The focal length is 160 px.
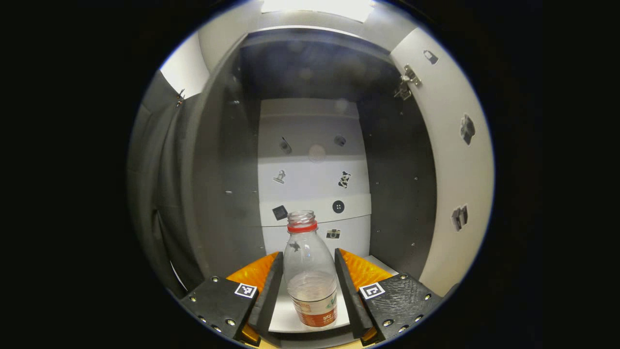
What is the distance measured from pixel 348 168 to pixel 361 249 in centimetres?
31.1

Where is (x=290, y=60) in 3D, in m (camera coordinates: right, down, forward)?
(-0.041, -0.317, 0.268)

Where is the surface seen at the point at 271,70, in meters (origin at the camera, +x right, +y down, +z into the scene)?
(-0.095, -0.310, 0.298)

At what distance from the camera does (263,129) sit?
0.435m

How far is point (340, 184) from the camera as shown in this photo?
0.462 meters

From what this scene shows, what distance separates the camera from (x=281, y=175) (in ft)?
1.435

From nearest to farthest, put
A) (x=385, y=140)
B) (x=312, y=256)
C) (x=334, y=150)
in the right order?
(x=312, y=256), (x=385, y=140), (x=334, y=150)

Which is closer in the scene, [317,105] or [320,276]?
[320,276]

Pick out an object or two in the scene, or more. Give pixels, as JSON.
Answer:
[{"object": "cabinet", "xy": [218, 194]}]

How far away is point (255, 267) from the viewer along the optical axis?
0.107 m

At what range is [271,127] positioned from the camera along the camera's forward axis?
0.443m

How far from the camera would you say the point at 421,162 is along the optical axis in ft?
0.750

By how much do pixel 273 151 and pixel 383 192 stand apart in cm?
33.5

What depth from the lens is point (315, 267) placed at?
113mm

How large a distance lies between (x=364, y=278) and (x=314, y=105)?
1.760 feet

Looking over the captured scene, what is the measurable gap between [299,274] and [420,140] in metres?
0.300

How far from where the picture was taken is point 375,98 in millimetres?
350

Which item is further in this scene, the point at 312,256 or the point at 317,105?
the point at 317,105
